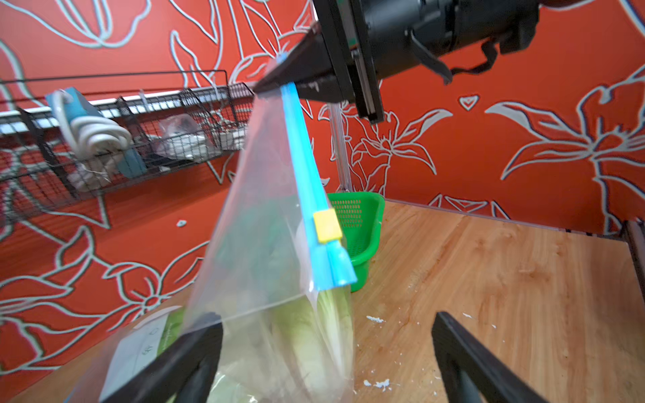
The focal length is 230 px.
The real-world distance between the point at (237, 119) and the point at (148, 161) is approximately twenty-five centimetres.
The camera sees the point at (237, 119) at a depth of fifty-nine centimetres.
By my estimate, the point at (148, 161) is thirty-nine centimetres from the camera.
As the crow flies, the point at (135, 197) to the point at (358, 201) is fifty centimetres.
Checking the point at (158, 42) against the point at (177, 385), the farther from the camera turns out to be the point at (158, 42).
The point at (135, 197) is at a depth of forty-eight centimetres.
The estimated distance from the point at (148, 111) to the point at (177, 385) is fifty-three centimetres.
The point at (358, 201) appears at a camera distance of fifty-eight centimetres.
